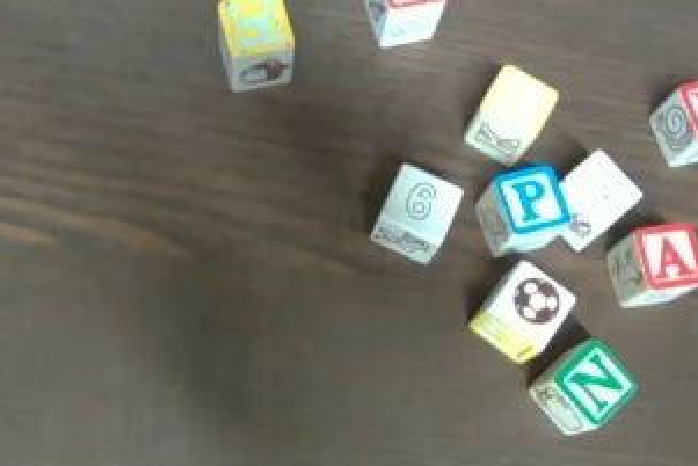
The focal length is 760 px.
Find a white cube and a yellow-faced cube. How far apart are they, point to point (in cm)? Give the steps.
White cube: at (420, 202), depth ≈ 33.1 cm
Yellow-faced cube: at (256, 38), depth ≈ 34.0 cm
Difference in the image plane ≈ 10.6 cm
Depth difference = 34.0 - 33.1 = 0.9 cm
Straight-line distance = sqrt(difference in the image plane^2 + depth difference^2) = sqrt(10.6^2 + 0.9^2) = 10.6 cm
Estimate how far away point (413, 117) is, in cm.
37.5
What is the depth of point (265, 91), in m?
0.368
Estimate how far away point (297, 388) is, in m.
0.337
